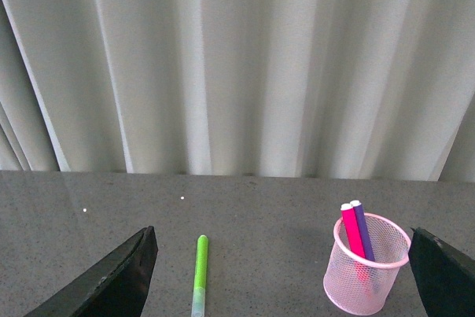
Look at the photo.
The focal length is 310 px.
The Euclidean distance from the gripper fingertips to the cup at (367, 270) is 0.283 m.
The separation between the fingertips and the pink pen at (353, 229) measures 0.292 m.
